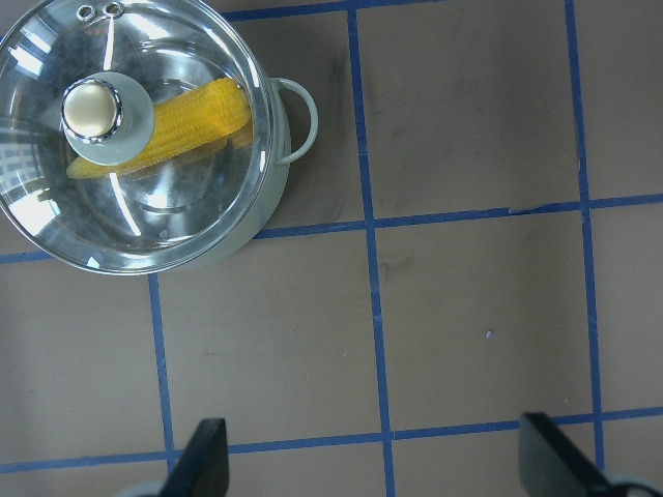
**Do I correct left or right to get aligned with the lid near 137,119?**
left

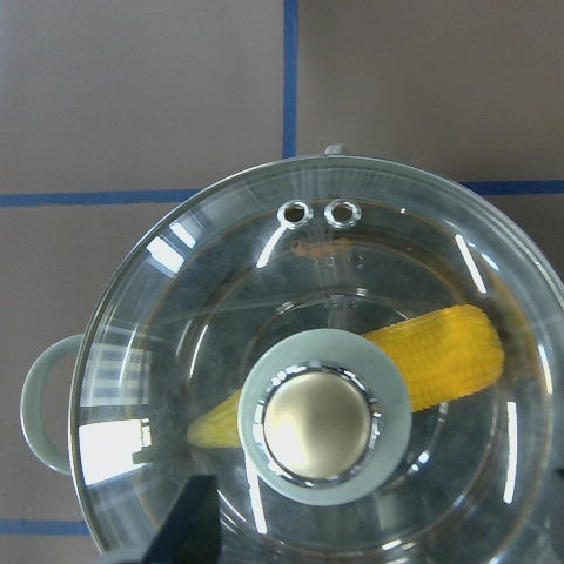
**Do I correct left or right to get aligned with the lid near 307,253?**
left

